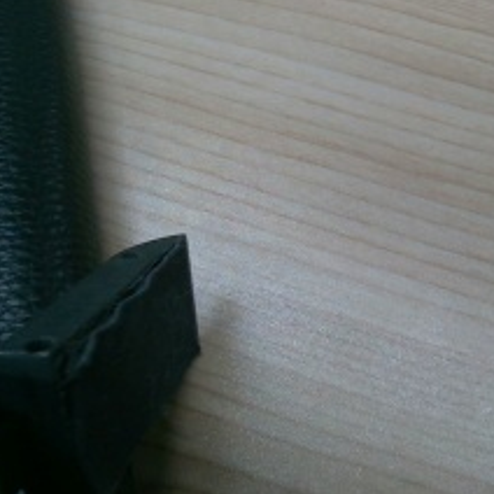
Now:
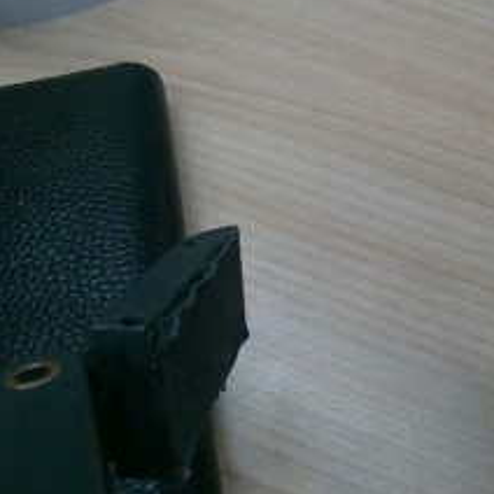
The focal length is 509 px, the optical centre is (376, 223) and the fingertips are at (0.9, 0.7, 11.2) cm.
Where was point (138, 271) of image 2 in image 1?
[7, 195]
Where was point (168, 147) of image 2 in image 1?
[66, 42]
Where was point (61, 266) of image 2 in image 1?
out of view
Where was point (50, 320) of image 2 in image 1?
out of view
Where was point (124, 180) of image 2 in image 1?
out of view
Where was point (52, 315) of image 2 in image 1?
out of view
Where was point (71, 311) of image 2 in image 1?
out of view
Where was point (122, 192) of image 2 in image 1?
out of view
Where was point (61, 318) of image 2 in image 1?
out of view
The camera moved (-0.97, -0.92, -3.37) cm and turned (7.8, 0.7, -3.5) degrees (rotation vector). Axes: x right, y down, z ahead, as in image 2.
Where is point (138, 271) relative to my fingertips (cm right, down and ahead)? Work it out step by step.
Same point in image 1: (7, 195)
Lens distortion: small
Without the rotation = (7, 195) rotated by (-7.8, -0.7, 3.5) degrees = (-2, 242)
Parallax in x = -2 - 138 = -140 px
Pixels from centre = -2 - 376 = -378 px
Depth = (focal length × move right - pixels from centre × move ahead) / parallax = (509 × (-0.97) - (-378) × (-3.37)) / (-140) = (-493.73 - 1273.86) / (-140) = -1767.59 / (-140) = 12.6 cm
Right of the camera = (x - centre x) × depth / focal length = (138 - 376) × 12.6 / 509 = -5.9 cm
Down from the camera = (y - centre y) × depth / focal length = (271 - 223) × 12.6 / 509 = 1.2 cm
Offset = (right, down, depth) - fingertips = (-5.9, 1.2, 12.6) - (0.9, 0.7, 11.2) = (-6.8, 0.5, 1.4) cm
Between the fingers? no
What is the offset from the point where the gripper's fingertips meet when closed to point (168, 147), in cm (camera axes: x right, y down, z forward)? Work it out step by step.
Same point in image 1: (66, 42)
Lens distortion: small
Without the rotation = (66, 42) rotated by (-7.8, -0.7, 3.5) degrees = (79, 98)
Parallax in x = 79 - 168 = -89 px
Pixels from centre = 79 - 376 = -297 px
Depth = (focal length × move right - pixels from centre × move ahead) / parallax = (509 × (-0.97) - (-297) × (-3.37)) / (-89) = (-493.73 - 1000.89) / (-89) = -1494.62 / (-89) = 16.8 cm
Right of the camera = (x - centre x) × depth / focal length = (168 - 376) × 16.8 / 509 = -6.9 cm
Down from the camera = (y - centre y) × depth / focal length = (147 - 223) × 16.8 / 509 = -2.5 cm
Offset = (right, down, depth) - fingertips = (-6.9, -2.5, 16.8) - (0.9, 0.7, 11.2) = (-7.8, -3.2, 5.6) cm
Between the fingers? no
